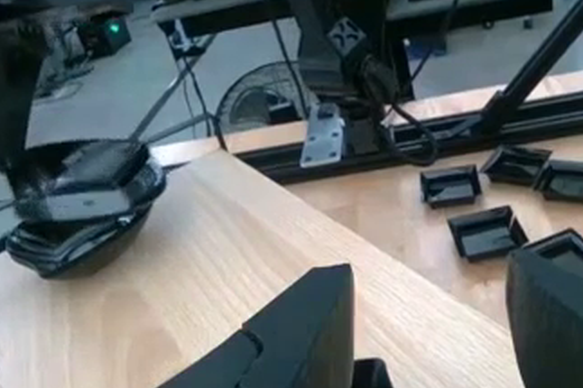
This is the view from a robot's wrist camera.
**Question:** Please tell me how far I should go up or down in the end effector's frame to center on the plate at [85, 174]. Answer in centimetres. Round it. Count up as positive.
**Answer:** -7

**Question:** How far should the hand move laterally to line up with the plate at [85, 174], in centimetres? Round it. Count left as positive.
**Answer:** +19

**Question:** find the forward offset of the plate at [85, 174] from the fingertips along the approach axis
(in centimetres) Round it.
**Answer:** 24

